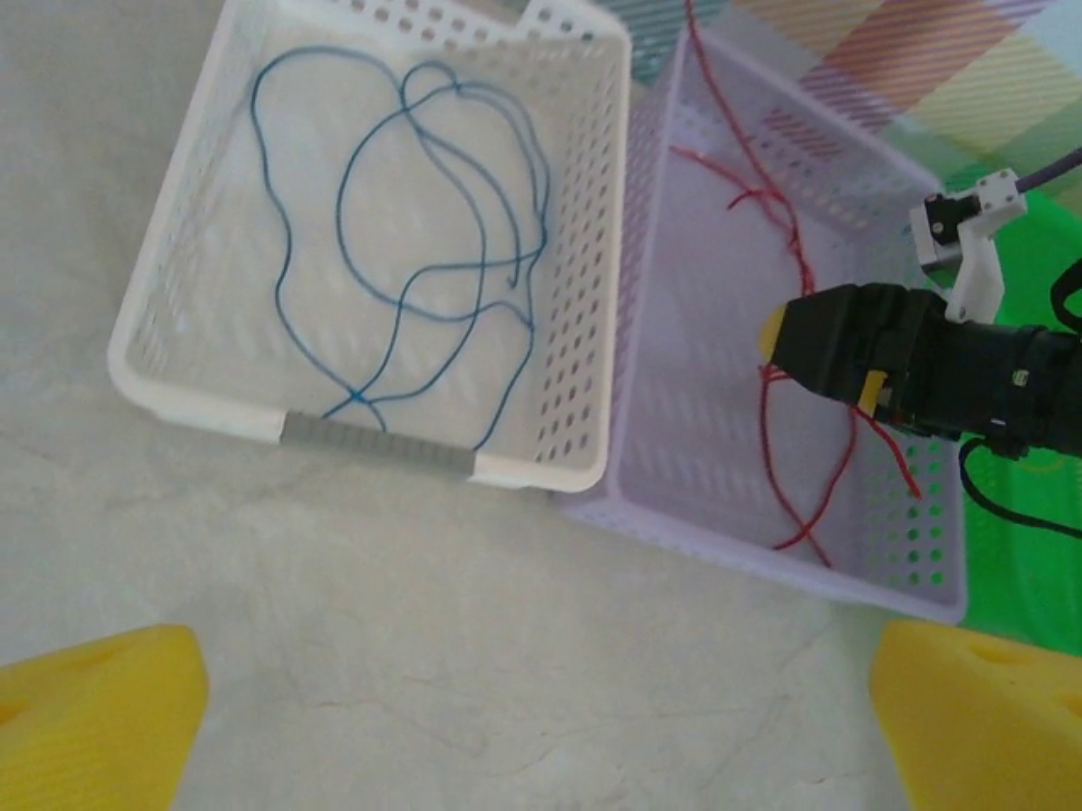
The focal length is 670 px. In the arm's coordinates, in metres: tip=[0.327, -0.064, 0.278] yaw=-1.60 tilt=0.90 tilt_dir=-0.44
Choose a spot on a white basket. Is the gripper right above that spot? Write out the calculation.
White basket: at (558, 338)
Where the gripper would land: (289, 652)
Offset right in the picture ≈ 0.126 m
Offset up in the picture ≈ 0.171 m
Picture right, in the arm's axes = (cos(yaw), sin(yaw)) = (cos(-1.60), sin(-1.60)) = (-0.029, -1.000)
Picture up, in the arm's axes = (-sin(yaw), cos(yaw)) = (1.000, -0.029)
Move = offset right × picture right + offset up × picture up = 0.126 × (-0.029, -1.000) + 0.171 × (1.000, -0.029) = (0.167, -0.131) m
Target = tip + move = (0.327, -0.064) + (0.167, -0.131) = (0.494, -0.195) m
Distance to move = √(0.167² + (-0.131)²) = 0.212 m
Lined up (within 0.02 m)? 0.212 ≥ 0.02, so no
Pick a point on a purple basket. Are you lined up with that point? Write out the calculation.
Purple basket: at (761, 566)
Where the gripper would land: (289, 652)
Offset right in the picture ≈ 0.227 m
Offset up in the picture ≈ 0.042 m
Picture right, in the arm's axes = (cos(yaw), sin(yaw)) = (cos(-1.60), sin(-1.60)) = (-0.029, -1.000)
Picture up, in the arm's axes = (-sin(yaw), cos(yaw)) = (1.000, -0.029)
Move = offset right × picture right + offset up × picture up = 0.227 × (-0.029, -1.000) + 0.042 × (1.000, -0.029) = (0.035, -0.228) m
Target = tip + move = (0.327, -0.064) + (0.035, -0.228) = (0.362, -0.292) m
Distance to move = √(0.035² + (-0.228)²) = 0.231 m
Lined up (within 0.02 m)? 0.231 ≥ 0.02, so no
